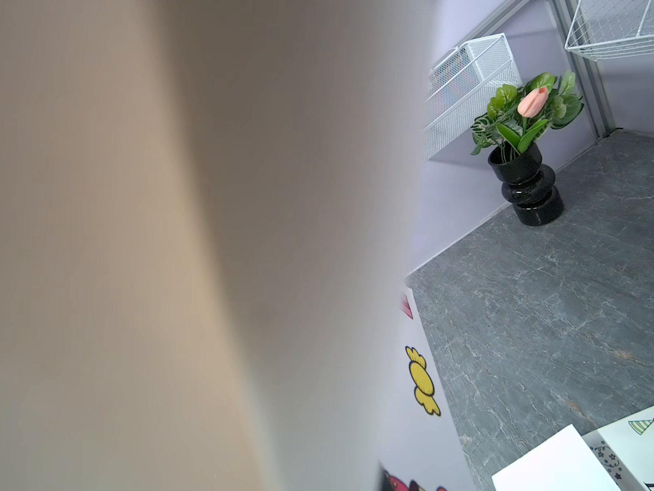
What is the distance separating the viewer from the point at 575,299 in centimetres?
47.7

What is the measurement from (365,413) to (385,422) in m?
0.02

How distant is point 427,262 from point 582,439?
50.1cm

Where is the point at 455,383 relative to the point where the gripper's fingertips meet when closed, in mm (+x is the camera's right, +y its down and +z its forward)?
(245, 199, 434)

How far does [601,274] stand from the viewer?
0.47 meters

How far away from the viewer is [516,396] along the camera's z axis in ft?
1.47

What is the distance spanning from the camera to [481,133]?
548mm

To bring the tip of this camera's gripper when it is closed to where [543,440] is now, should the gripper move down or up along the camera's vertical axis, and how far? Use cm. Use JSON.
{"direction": "down", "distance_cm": 21.2}

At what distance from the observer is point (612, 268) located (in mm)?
466

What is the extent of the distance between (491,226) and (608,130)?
1.166 feet

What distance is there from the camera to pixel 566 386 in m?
0.41

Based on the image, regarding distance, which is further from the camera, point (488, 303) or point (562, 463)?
point (488, 303)

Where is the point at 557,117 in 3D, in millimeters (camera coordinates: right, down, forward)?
(409, -212, 471)

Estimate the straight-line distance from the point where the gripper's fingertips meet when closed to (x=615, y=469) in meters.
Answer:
0.47

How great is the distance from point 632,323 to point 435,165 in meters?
0.47

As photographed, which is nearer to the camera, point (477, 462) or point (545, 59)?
point (477, 462)

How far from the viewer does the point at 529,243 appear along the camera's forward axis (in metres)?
0.61

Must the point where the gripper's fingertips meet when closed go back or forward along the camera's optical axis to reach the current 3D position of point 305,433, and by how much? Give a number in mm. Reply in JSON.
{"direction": "back", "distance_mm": 26}

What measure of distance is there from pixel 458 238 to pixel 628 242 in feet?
1.15

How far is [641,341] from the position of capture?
1.266 ft

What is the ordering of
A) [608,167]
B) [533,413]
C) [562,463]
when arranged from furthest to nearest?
1. [608,167]
2. [533,413]
3. [562,463]

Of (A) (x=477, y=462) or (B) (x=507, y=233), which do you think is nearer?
(A) (x=477, y=462)

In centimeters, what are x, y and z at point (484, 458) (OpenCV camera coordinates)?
(24.5, 30.7, 42.7)

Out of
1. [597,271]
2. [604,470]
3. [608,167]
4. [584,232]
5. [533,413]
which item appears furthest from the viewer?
[608,167]

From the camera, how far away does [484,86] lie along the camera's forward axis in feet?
1.67

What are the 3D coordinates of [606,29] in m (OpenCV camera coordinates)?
(0.552, -0.398, 0.517)
